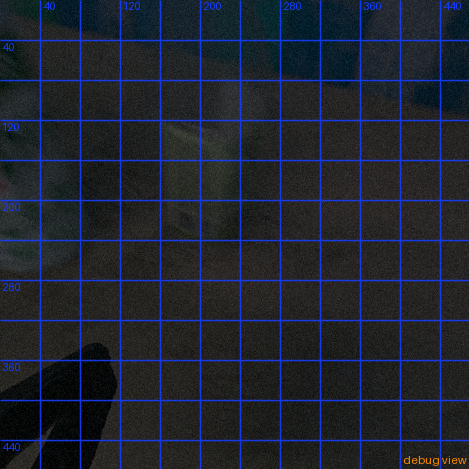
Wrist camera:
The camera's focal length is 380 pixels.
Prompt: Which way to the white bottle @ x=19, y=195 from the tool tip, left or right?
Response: left

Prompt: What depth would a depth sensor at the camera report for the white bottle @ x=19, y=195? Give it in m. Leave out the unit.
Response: 0.20

